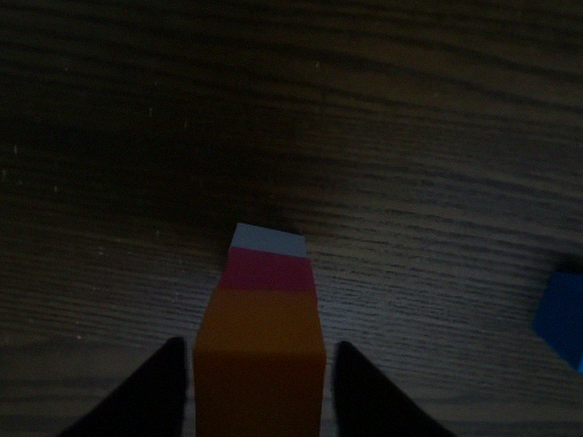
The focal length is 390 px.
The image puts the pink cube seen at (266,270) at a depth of 11.3 centimeters.
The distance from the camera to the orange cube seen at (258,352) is 7.6 centimeters.
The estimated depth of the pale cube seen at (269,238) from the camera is 13.8 centimeters.
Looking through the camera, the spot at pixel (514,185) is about 14.8 centimeters away.
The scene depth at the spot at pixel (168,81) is 13.3 centimeters.
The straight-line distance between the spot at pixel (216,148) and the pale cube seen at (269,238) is 3.7 centimeters.
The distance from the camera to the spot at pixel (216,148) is 14.0 centimeters.
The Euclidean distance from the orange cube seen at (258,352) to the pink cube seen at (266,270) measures 3.8 centimeters.
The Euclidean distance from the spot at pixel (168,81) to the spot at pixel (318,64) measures 5.2 centimeters.
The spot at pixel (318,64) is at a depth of 13.4 centimeters.
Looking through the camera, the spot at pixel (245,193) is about 14.5 centimeters away.
